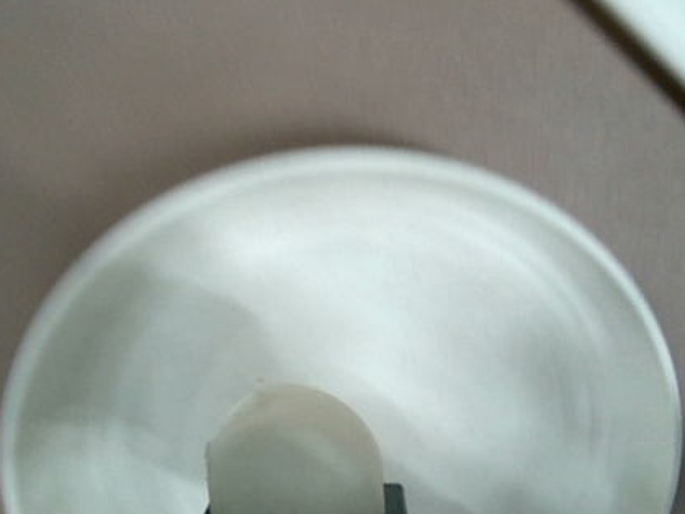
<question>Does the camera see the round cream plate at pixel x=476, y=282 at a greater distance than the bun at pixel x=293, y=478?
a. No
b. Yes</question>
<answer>b.</answer>
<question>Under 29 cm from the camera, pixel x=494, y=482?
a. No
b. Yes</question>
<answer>b.</answer>
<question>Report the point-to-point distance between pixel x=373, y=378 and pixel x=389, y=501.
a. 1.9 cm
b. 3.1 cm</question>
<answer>b.</answer>
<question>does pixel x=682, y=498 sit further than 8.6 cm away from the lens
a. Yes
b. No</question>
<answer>a.</answer>
